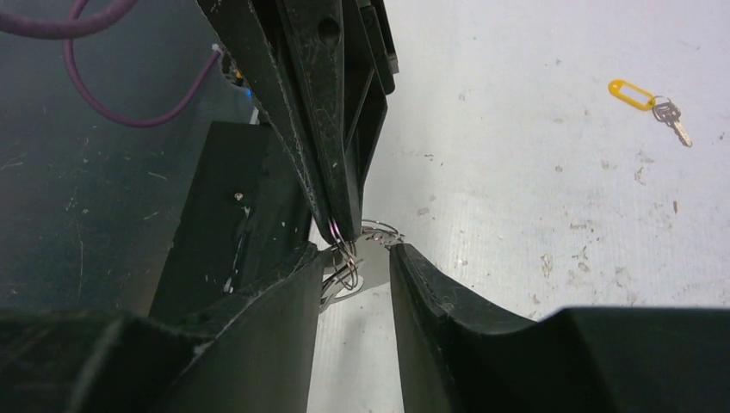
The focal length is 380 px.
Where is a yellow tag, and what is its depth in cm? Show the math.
Pixel: (616, 85)
Edges: (610, 84), (653, 105)
Span in pixels = sqrt((653 - 610)**2 + (105 - 84)**2) = 48 px
Real span ~ 4.9 cm
Depth = focal length * real span / span in pixels = 380 * 4.9 / 48 = 38.8 cm
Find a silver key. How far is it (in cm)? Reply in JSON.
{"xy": [667, 114], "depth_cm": 38.9}
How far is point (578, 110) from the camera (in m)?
0.40
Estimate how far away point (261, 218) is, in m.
0.38
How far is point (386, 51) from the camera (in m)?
0.18
